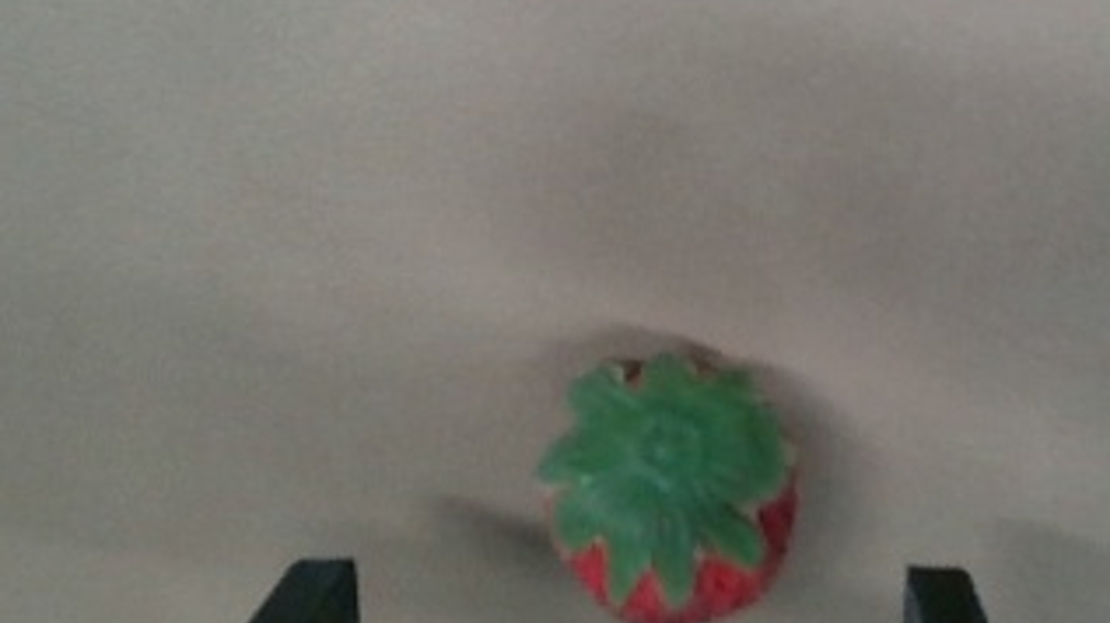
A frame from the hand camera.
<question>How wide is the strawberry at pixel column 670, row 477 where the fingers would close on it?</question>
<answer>2.8 cm</answer>
